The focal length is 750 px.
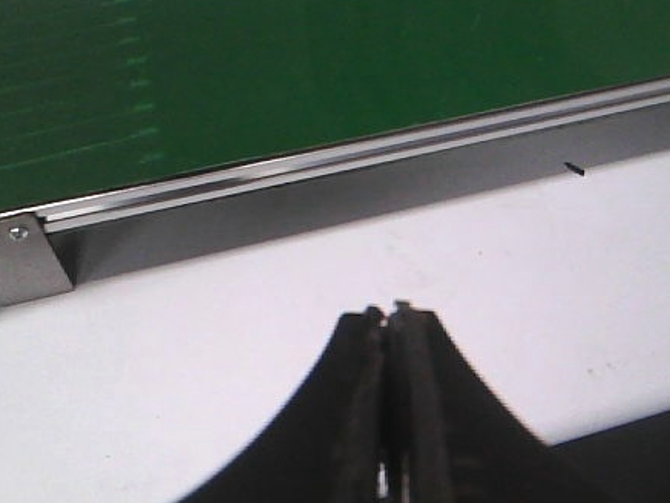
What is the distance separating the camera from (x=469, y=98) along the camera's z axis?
1.178 ft

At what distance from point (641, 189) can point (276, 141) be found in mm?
216

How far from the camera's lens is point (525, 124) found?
36.7 cm

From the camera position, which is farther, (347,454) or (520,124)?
(520,124)

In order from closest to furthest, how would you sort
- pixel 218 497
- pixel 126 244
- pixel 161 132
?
pixel 218 497 → pixel 161 132 → pixel 126 244

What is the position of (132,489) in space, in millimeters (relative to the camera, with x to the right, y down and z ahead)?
(-85, 100, 338)

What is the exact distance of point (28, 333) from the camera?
0.37 meters

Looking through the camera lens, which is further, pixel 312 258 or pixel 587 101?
pixel 312 258

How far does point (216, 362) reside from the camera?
367 millimetres

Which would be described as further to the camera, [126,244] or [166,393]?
[126,244]

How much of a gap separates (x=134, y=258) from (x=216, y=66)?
0.349ft

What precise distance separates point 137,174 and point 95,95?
0.166ft

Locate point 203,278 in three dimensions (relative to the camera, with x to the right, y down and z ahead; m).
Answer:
(-0.066, 0.013, 0.388)

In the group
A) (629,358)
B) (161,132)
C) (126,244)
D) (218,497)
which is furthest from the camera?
(126,244)

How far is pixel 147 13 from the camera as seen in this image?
0.38 m

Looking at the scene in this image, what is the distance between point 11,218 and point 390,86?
0.18 metres

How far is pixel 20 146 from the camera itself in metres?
0.34

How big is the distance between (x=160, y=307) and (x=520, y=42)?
8.91 inches

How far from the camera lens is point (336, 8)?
389 millimetres

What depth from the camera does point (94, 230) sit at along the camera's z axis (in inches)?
15.68

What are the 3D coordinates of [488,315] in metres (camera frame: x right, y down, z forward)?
(0.078, 0.032, 0.380)

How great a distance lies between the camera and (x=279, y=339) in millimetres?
373

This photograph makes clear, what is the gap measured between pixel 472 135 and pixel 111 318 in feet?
0.65
